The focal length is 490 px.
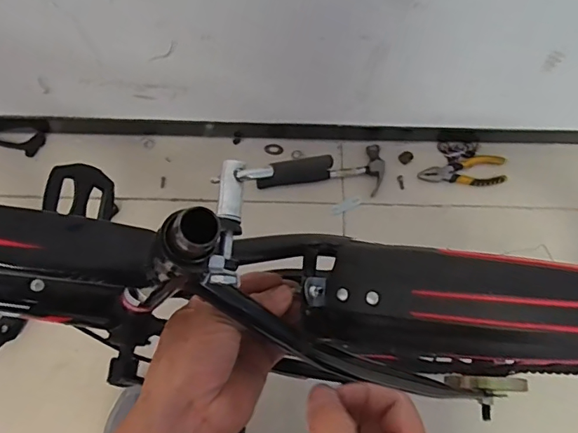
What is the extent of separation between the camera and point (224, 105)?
0.818 meters

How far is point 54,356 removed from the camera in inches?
31.49

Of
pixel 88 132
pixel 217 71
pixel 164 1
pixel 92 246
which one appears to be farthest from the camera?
pixel 88 132

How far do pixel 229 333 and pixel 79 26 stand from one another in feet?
1.574

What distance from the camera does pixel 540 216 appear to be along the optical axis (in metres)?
0.849

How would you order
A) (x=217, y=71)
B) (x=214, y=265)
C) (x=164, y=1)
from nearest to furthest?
1. (x=214, y=265)
2. (x=164, y=1)
3. (x=217, y=71)

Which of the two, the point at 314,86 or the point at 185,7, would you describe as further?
the point at 314,86

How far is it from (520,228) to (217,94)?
554 millimetres

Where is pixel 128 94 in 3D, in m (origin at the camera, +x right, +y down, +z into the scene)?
(-0.254, -0.193, 0.778)

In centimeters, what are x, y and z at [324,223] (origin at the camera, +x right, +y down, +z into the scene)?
(6.3, 1.2, 86.9)

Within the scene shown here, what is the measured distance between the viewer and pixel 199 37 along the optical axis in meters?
0.685

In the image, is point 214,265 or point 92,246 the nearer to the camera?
point 214,265

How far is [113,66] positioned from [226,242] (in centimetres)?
53.2

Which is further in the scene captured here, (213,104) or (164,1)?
(213,104)

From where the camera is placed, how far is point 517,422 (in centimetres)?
82.8

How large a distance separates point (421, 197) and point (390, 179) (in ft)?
0.213

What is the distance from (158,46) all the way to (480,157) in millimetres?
577

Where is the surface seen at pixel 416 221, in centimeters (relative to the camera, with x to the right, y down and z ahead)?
(22.4, 0.8, 86.4)

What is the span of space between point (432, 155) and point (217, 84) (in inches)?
15.84

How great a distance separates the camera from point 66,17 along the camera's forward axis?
23.35 inches

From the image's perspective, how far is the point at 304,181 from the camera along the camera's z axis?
876 millimetres

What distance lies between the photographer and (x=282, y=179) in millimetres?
870

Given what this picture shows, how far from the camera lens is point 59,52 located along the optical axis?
25.67 inches
